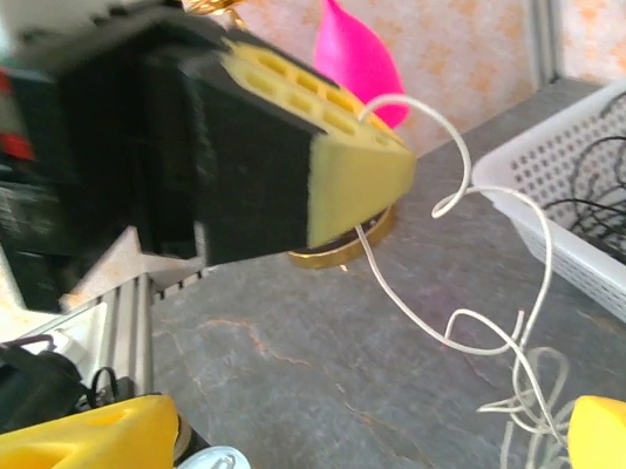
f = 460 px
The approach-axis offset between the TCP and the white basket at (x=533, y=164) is 35.0 centimeters.
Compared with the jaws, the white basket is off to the right.
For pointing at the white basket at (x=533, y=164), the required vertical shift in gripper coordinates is down.
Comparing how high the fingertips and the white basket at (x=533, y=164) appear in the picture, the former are lower.
